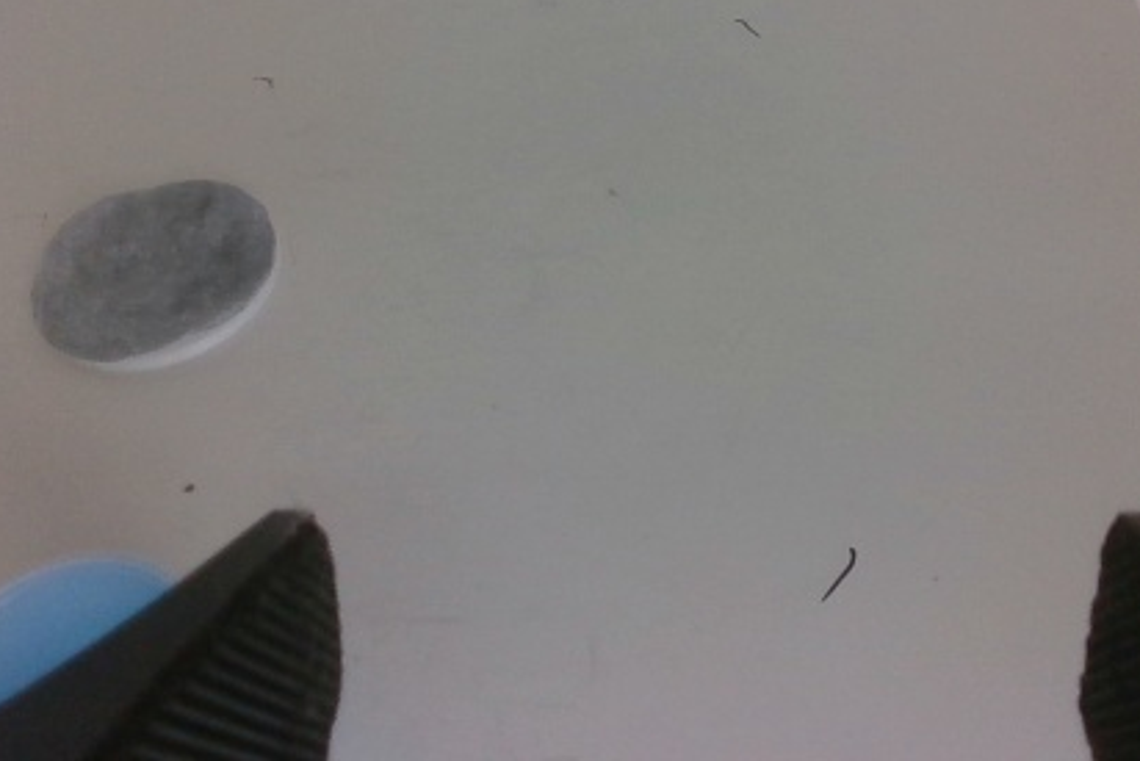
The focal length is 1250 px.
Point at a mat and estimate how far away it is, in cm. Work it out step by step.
Location: (156, 269)
Edges: (31, 303), (278, 251)
Apparent size = √((278 − 31)² + (303 − 251)²) = 252 px
True size ≈ 9.1 cm
Depth = focal length × true size / apparent size = 1250 × 9.1 / 252 = 45.1 cm
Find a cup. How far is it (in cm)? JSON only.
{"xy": [31, 646], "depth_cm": 29.7}
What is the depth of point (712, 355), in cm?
42.1
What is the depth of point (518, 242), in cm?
46.4
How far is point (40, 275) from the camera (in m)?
0.468
